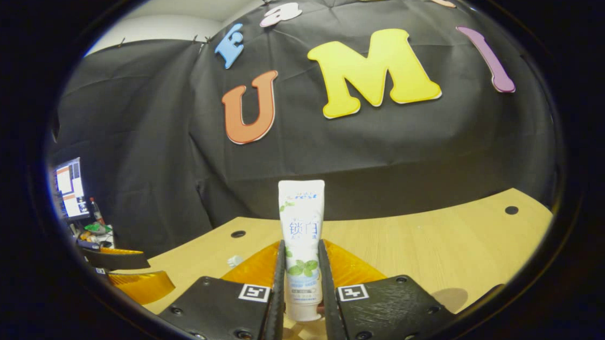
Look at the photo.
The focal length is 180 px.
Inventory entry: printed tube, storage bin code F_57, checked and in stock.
what is distance between the point at column 286, row 124 and the point at column 436, row 159
I need it in centimetres. No need to be exact. Answer in a sentence.
Answer: The distance from the point at column 286, row 124 to the point at column 436, row 159 is 47 centimeters.
Say how far the point at column 242, row 117 is from the toothpaste at column 301, row 236. I need it in centimetres. No need to be exact. Answer in a sentence.
Answer: The estimated distance from the toothpaste at column 301, row 236 to the point at column 242, row 117 is 67 centimeters.
depth from camera for the point at column 436, row 85
I need it in centimetres. No need to be exact. Answer in a sentence.
Answer: In camera coordinates, the point at column 436, row 85 has a depth of 30 centimeters.
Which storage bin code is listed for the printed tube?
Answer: F_57
Of the toothpaste at column 301, row 236 and the point at column 286, row 124, which sits deeper in the scene? Answer in a sentence.
Answer: Comparing the toothpaste at column 301, row 236 with the point at column 286, row 124, the object at greater depth is the point at column 286, row 124.
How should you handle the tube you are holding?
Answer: Grip it gently but firmly so it doesn't slip and its contents aren't squeezed out.
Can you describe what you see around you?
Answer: A white tube with green leaf pictures is held between my gripper's fingers, over a light wooden table. Behind it hangs a dark cloth decorated with large colourful letters. Part of a lit screen is visible on the left.
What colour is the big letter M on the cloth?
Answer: Yellow
